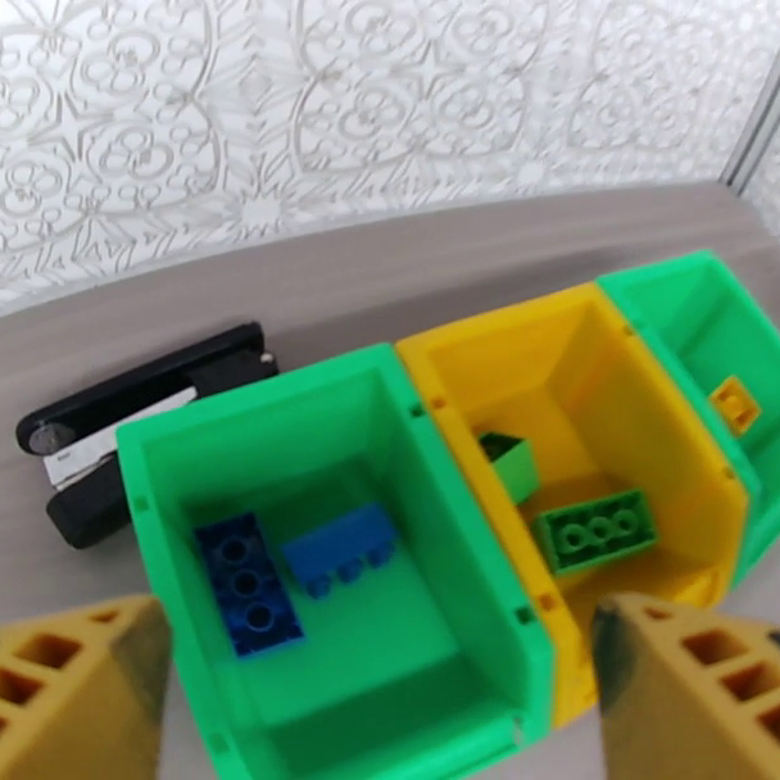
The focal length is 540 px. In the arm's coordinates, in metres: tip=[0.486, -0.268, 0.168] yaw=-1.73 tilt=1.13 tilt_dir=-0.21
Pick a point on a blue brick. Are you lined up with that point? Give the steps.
Blue brick: at (254, 604)
Spot straight below the gripper: (337, 682)
Gap right in the image ~ -0.038 m
Gap up in the image ~ 0.032 m
Image right, in the arm's axes = (cos(yaw), sin(yaw)) = (cos(-1.73), sin(-1.73)) = (-0.159, -0.987)
Image up, in the arm's axes = (-sin(yaw), cos(yaw)) = (0.987, -0.159)
Move = gap right * image right + gap up * image up = -0.038 * (-0.159, -0.987) + 0.032 * (0.987, -0.159) = (0.038, 0.032) m
Target = tip + move = (0.486, -0.268) + (0.038, 0.032) = (0.524, -0.236) m
Length of the move = sqrt(0.038**2 + 0.032**2) = 0.050 m
Lined up (within 0.02 m)? 0.050 >= 0.02, so no
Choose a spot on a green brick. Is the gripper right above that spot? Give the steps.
Green brick: at (599, 531)
Spot straight below the gripper: (337, 682)
Gap right in the image ~ 0.130 m
Gap up in the image ~ 0.068 m
Image right, in the arm's axes = (cos(yaw), sin(yaw)) = (cos(-1.73), sin(-1.73)) = (-0.159, -0.987)
Image up, in the arm's axes = (-sin(yaw), cos(yaw)) = (0.987, -0.159)
Move = gap right * image right + gap up * image up = 0.130 * (-0.159, -0.987) + 0.068 * (0.987, -0.159) = (0.046, -0.139) m
Target = tip + move = (0.486, -0.268) + (0.046, -0.139) = (0.532, -0.407) m
Length of the move = sqrt(0.046**2 + (-0.139)**2) = 0.146 m
Lined up (within 0.02 m)? 0.146 >= 0.02, so no
